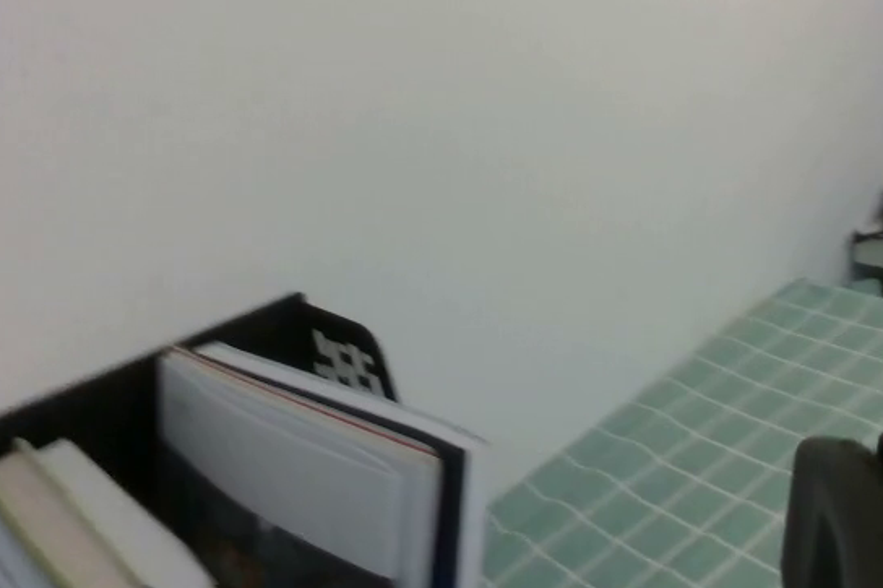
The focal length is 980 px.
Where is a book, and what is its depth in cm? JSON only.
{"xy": [151, 551], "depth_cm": 39.5}
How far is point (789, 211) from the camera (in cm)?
103.8
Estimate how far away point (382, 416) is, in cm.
43.2
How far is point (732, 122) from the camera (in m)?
0.93
